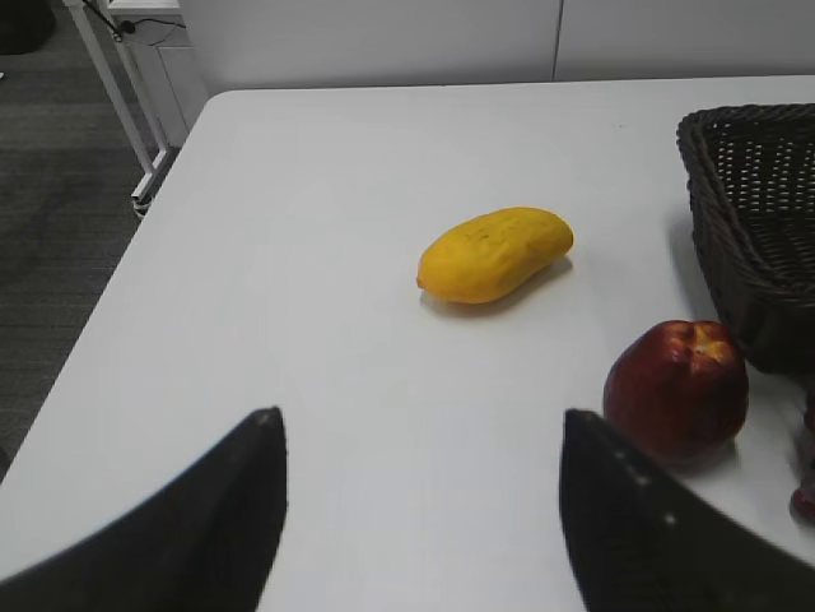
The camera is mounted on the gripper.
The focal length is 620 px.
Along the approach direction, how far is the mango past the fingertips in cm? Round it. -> Still 32 cm.
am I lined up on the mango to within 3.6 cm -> No.
